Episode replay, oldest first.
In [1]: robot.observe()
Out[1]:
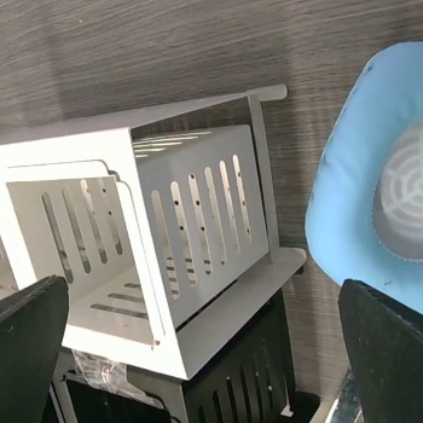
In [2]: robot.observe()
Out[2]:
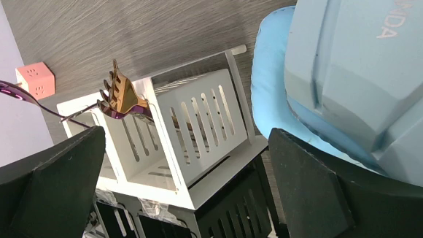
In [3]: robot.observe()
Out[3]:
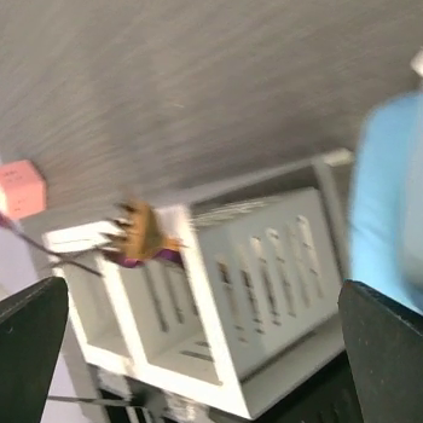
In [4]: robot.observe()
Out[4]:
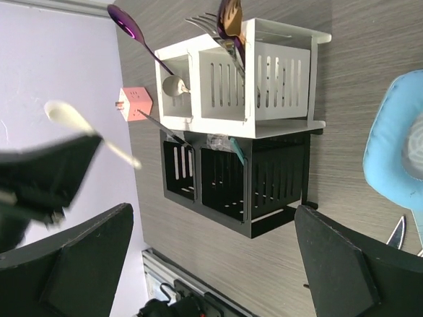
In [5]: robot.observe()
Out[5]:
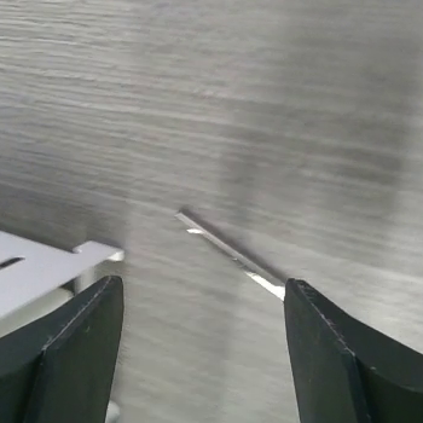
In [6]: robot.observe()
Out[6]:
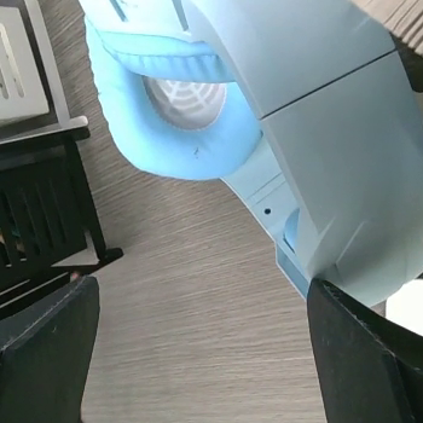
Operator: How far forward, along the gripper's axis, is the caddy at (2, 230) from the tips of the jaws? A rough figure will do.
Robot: About 11 cm.
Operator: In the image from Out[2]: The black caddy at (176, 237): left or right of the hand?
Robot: For the black caddy at (176, 237), it's left.
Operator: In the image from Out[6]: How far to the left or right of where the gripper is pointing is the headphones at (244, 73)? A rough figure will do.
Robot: About 1 cm to the right.
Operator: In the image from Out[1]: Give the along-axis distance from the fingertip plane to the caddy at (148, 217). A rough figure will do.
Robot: It's 4 cm.
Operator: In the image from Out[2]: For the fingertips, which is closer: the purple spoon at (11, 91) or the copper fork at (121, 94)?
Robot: It's the copper fork.
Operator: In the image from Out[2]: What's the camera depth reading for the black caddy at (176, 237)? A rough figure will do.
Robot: Roughly 31 cm from the viewpoint.
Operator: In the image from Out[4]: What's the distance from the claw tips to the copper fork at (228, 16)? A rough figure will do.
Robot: It measures 16 cm.
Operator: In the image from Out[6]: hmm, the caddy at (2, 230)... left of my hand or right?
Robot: Left, as far as I can tell.
